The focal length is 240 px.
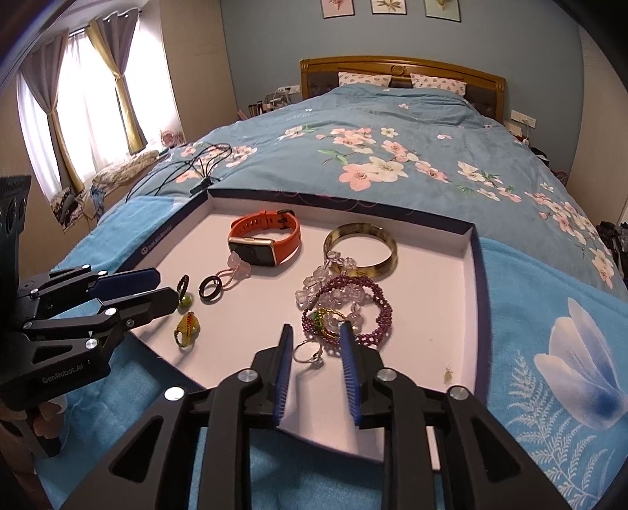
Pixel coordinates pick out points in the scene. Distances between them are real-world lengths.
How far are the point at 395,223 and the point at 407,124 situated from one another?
91.2 cm

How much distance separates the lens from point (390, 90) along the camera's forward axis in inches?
52.81

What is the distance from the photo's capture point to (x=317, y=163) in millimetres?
457

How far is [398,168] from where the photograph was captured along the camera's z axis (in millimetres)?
453

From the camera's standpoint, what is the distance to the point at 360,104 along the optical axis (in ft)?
3.497

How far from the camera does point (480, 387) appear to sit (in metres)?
0.093

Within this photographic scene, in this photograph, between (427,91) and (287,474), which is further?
(427,91)

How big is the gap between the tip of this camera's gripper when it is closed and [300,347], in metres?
0.025

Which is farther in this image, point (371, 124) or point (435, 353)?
point (371, 124)

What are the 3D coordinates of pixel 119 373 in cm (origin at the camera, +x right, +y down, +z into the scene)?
(-16.2, 8.4, 13.6)

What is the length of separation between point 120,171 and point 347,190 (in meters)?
2.119

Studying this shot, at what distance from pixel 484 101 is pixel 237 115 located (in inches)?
102.02

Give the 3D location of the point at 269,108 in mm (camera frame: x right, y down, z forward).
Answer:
(-457, -1637, 1979)

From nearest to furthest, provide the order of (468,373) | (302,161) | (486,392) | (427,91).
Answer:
(486,392) < (468,373) < (302,161) < (427,91)

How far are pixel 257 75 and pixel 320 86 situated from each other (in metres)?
0.822

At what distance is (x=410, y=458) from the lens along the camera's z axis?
0.144ft

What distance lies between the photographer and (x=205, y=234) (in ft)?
0.817

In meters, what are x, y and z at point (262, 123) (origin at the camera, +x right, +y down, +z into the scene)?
(-0.256, -0.724, 1.001)

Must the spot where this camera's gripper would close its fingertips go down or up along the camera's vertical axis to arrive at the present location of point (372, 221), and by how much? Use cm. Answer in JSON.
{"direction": "up", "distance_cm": 8.2}

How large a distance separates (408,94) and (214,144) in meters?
1.362

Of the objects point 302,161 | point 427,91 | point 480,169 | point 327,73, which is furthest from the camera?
point 327,73

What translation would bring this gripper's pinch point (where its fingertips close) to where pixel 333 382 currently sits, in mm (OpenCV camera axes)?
(9, 28, 2)

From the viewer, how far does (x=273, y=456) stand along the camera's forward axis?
10.2 centimetres

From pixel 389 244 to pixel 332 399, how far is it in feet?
0.447

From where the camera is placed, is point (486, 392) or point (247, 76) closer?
point (486, 392)

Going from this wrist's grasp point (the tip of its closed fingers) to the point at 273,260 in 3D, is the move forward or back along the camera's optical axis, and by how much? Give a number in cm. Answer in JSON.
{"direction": "forward", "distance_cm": 6.5}

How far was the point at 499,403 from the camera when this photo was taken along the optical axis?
3.95 inches
